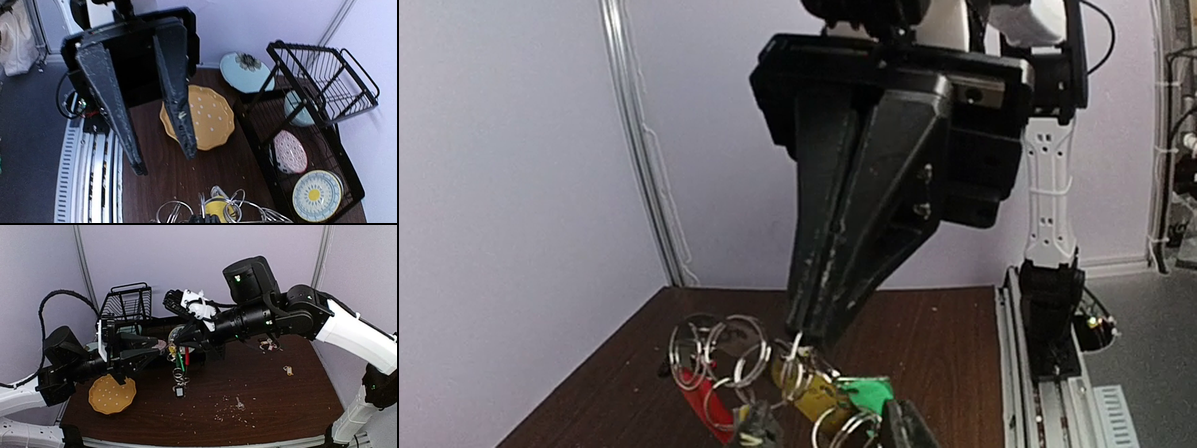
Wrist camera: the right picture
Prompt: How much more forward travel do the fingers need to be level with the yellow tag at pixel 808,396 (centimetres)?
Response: 2.6 cm.

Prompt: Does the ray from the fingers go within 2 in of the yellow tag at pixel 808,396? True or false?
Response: True.

